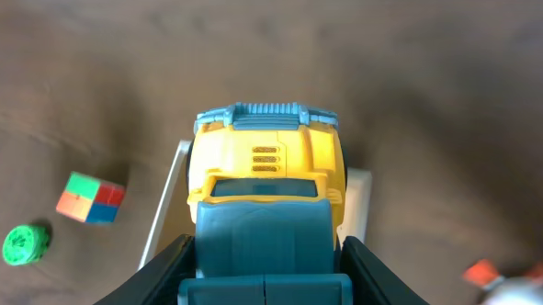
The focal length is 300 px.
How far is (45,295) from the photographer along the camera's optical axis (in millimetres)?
388

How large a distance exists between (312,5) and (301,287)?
1.438 feet

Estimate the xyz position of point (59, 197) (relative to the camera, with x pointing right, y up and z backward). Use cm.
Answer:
(-31.0, -6.5, -42.5)

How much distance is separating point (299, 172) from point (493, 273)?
12.88 inches

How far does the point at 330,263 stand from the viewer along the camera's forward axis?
0.08 metres

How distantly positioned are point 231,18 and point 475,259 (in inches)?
17.31

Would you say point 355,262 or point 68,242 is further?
point 68,242

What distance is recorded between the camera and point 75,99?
0.47 metres

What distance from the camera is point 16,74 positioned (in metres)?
0.51

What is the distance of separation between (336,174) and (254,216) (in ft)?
0.09

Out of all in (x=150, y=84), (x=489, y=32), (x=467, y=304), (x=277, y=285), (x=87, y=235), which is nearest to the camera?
(x=277, y=285)

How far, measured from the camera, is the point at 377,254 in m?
0.33

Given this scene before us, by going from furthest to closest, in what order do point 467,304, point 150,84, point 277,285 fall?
1. point 150,84
2. point 467,304
3. point 277,285

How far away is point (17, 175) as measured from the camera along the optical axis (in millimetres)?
450

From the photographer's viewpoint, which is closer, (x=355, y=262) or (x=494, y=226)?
(x=355, y=262)

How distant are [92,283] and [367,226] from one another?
355 millimetres

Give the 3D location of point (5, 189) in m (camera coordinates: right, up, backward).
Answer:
(-0.410, -0.057, -0.447)

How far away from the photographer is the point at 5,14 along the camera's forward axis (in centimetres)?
56.4

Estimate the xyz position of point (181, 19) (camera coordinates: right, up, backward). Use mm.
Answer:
(-144, 213, -471)

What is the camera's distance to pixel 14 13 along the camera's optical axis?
0.56 m

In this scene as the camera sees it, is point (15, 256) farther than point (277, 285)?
Yes

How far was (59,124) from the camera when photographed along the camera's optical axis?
1.515 ft

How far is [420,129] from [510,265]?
16.3cm
